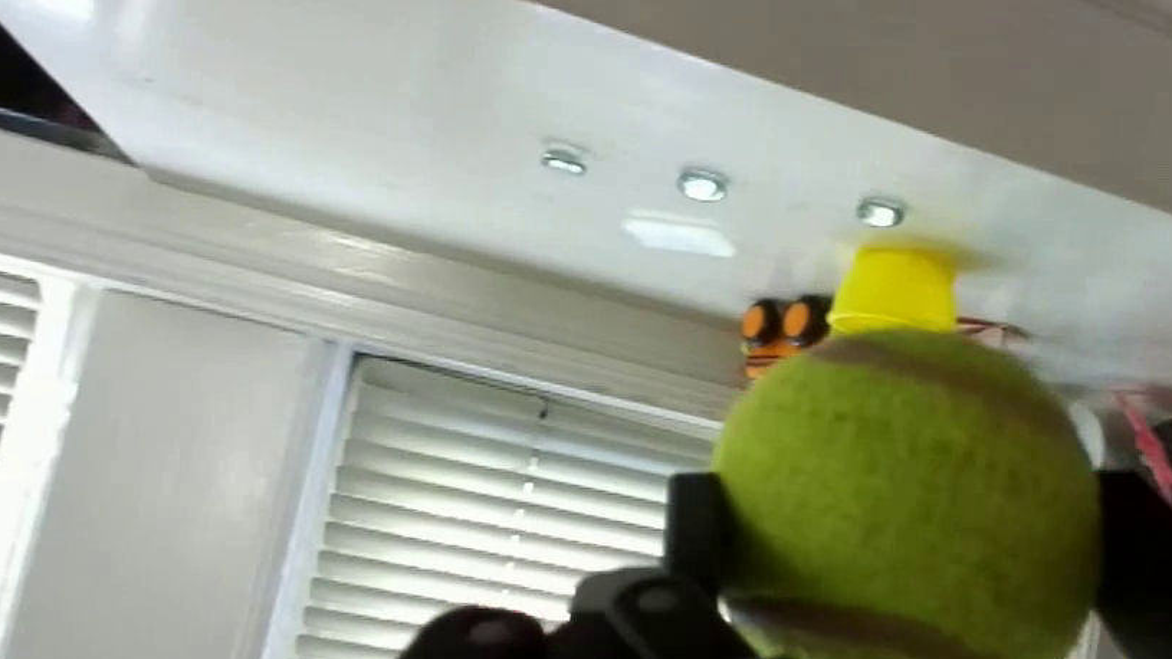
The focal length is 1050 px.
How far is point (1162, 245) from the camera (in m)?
0.402
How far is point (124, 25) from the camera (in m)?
0.403
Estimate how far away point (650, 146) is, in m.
0.411
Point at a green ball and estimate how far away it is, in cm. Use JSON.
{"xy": [910, 495], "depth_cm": 13.9}
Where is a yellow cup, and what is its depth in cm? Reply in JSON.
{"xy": [896, 289], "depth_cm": 47.6}
